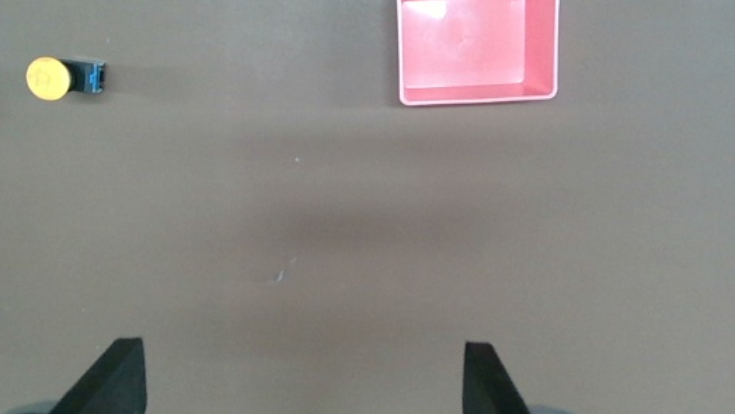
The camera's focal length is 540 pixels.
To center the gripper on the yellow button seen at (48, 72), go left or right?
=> left
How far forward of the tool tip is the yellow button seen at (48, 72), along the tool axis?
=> ~13.4 inches
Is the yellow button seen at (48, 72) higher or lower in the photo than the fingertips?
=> higher
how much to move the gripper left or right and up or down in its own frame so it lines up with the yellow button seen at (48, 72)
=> left by 10.1 inches, up by 3.9 inches
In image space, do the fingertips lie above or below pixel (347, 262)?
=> below
